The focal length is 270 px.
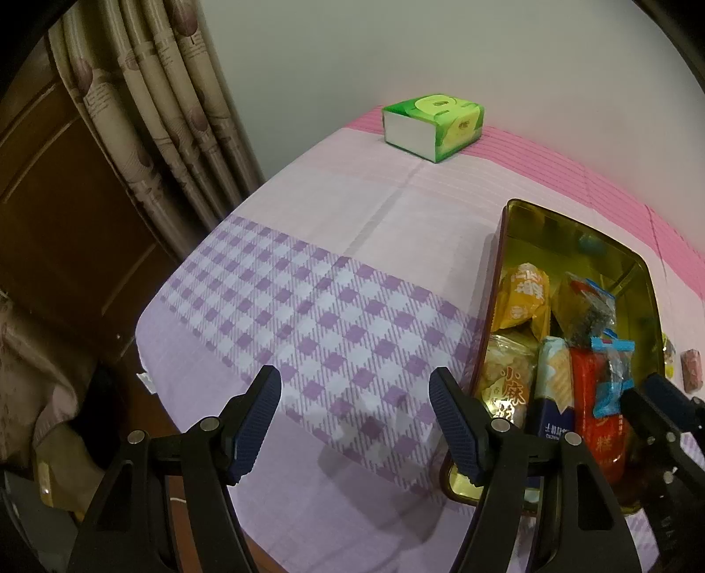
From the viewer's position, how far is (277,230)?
276 mm

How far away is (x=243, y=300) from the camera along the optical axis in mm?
233

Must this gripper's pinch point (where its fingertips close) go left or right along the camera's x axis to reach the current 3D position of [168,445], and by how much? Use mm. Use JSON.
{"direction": "left", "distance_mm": 59}

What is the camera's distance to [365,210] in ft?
0.894

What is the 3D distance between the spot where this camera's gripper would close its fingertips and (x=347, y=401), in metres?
0.058

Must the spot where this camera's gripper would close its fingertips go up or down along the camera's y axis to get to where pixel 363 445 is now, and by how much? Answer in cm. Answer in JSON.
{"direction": "down", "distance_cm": 6.2}

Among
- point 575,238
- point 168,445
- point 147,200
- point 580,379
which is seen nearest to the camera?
point 168,445

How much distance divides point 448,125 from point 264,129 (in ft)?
2.136

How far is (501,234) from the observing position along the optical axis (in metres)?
0.183

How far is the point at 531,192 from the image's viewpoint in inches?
10.64

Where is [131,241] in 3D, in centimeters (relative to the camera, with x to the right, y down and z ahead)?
(-79.4, -20.1, 71.4)

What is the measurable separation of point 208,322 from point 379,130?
14.80 inches

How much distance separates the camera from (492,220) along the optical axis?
248mm

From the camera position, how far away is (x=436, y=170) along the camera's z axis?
303 mm

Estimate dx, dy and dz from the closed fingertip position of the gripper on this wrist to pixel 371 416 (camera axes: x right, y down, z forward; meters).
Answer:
(0.012, 0.044, 0.038)

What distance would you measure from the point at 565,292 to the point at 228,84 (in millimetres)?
952

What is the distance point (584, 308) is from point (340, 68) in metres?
0.597

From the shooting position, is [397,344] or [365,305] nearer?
[397,344]

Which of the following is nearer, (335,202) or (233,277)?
(233,277)

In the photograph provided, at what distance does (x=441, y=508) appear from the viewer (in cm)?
12.9

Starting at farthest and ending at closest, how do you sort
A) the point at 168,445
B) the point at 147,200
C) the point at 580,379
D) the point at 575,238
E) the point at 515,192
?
1. the point at 147,200
2. the point at 515,192
3. the point at 575,238
4. the point at 580,379
5. the point at 168,445

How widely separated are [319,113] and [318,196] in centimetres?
42.5

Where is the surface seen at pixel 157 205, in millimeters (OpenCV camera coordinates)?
(-583, -275, 618)

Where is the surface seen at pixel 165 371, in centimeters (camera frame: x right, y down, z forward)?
(-17.8, 7.0, 20.5)

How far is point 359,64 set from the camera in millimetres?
394

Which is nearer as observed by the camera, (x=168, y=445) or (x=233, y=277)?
(x=168, y=445)

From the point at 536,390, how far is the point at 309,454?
0.157 m
